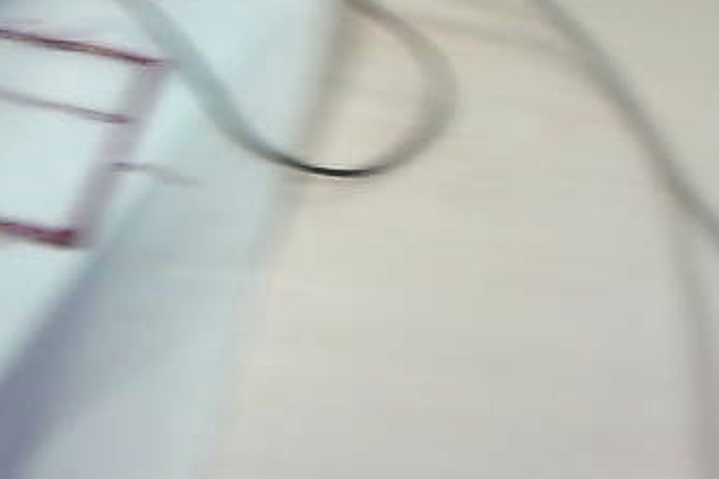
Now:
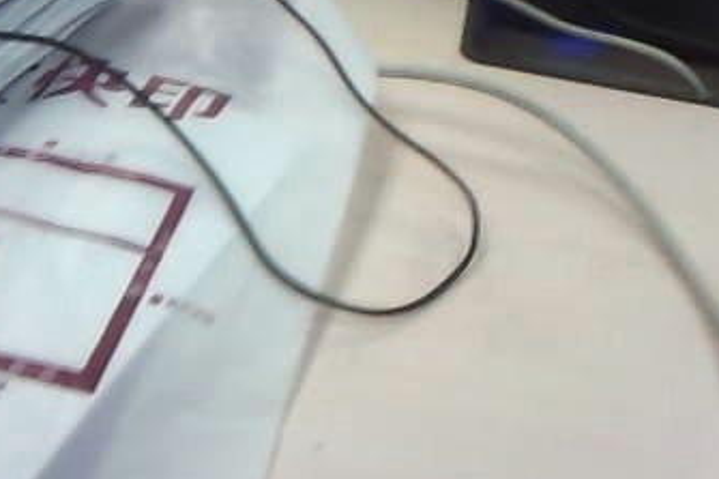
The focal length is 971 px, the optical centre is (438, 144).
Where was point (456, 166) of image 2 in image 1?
[423, 29]
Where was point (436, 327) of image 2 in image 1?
[401, 183]
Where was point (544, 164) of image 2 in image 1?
[510, 23]
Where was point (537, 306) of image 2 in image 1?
[497, 159]
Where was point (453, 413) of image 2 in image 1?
[415, 259]
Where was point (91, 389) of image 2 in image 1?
[78, 249]
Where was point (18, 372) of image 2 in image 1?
[11, 236]
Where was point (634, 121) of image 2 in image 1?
out of view
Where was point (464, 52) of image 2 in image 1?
out of view
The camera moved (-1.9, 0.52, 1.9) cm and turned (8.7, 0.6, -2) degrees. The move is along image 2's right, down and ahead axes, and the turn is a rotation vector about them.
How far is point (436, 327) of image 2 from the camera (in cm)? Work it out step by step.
Same point in image 1: (401, 183)
Lens distortion: small
With the camera's turn undone = (401, 183) rotated by (-8.7, -0.6, 2) degrees = (386, 331)
Disparity in x = 386 - 436 = -50 px
Pixels from centre = 386 - 438 = -52 px
Depth = (focal length × move right - pixels from centre × move ahead) / disparity = (971 × (-1.9) - (-52) × 1.9) / (-50) = (-1844.9 - (-98.8)) / (-50) = -1746.1 / (-50) = 34.9 cm
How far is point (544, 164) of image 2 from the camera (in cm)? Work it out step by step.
Same point in image 1: (510, 23)
Lens distortion: small
With the camera's turn undone = (510, 23) rotated by (-8.7, -0.6, 2) degrees = (501, 173)
Disparity in x = 501 - 544 = -43 px
Pixels from centre = 501 - 438 = 63 px
Depth = (focal length × move right - pixels from centre × move ahead) / disparity = (971 × (-1.9) - 63 × 1.9) / (-43) = (-1844.9 - 119.7) / (-43) = -1964.6 / (-43) = 45.7 cm
